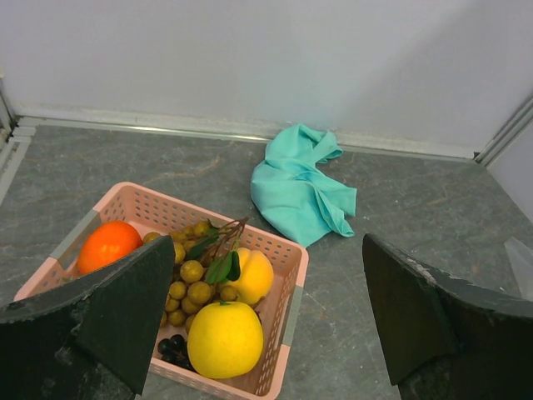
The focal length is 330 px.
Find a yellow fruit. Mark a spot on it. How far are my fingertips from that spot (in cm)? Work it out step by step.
Where the fingertips would meet: at (266, 241), depth ≈ 14.9 cm
Yellow fruit: at (225, 338), depth ≈ 32.5 cm
Forward = object depth - fingertip depth = 32.5 - 14.9 = 17.6 cm
Right of the fingertips ≈ -4.4 cm
Down from the fingertips ≈ 12.1 cm
Straight-line distance = √(forward² + right² + down²) = √(17.6² + (-4.4)² + 12.1²) = 21.8 cm
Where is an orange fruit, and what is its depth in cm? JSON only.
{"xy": [108, 244], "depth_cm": 40.4}
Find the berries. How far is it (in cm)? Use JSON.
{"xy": [199, 292], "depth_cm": 38.3}
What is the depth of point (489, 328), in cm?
6.3
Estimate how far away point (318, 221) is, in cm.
58.0
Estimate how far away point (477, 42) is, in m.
0.692
